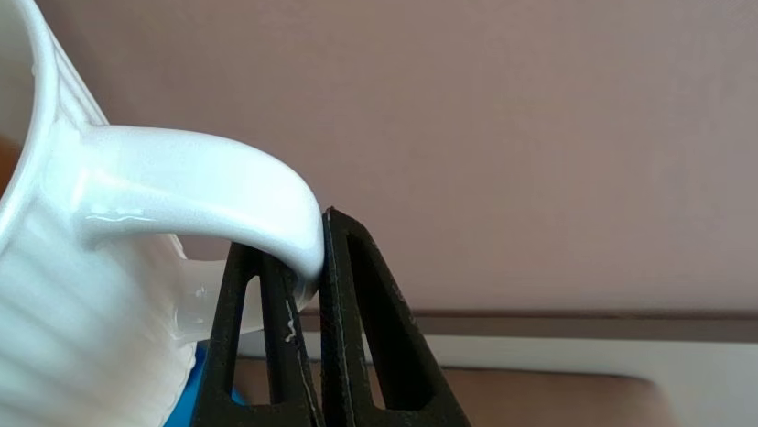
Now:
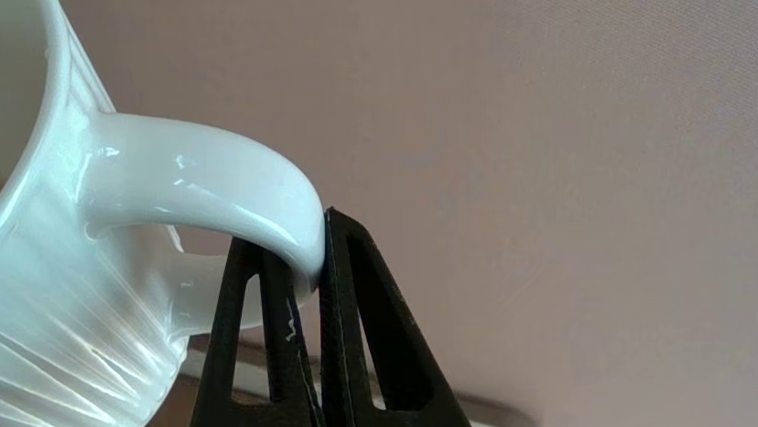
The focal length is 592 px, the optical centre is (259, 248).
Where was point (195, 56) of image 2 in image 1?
[255, 5]
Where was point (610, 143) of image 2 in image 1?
out of view
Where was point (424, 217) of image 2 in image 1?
[584, 96]
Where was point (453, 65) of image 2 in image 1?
out of view
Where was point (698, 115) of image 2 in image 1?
out of view
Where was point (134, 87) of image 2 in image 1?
[211, 67]
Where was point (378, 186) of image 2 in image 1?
[511, 77]
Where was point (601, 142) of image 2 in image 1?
out of view
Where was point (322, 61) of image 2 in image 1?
out of view
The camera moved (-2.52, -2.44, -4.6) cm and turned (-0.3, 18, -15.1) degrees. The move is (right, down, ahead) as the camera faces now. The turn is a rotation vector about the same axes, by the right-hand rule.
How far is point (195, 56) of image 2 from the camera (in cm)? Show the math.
In image 1: (255, 5)
Lens distortion: small
With the camera's turn undone = (255, 5) rotated by (0.3, -18, 15.1) degrees = (133, -25)
Disparity in y = -25 − 56 = -81 px
Pixels from centre = -25 − 248 = -273 px
Depth = (focal length × move down − pixels from centre × move ahead) ÷ disparity = (592 × (-2.44) − (-273) × (-4.6)) ÷ (-81) = (-1444.48 − 1255.8) ÷ (-81) = -2700.28 ÷ (-81) = 33.3 cm
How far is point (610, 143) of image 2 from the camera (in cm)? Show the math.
In image 1: out of view, so can't triangulate
Depth by eye ≈ 28.8 cm
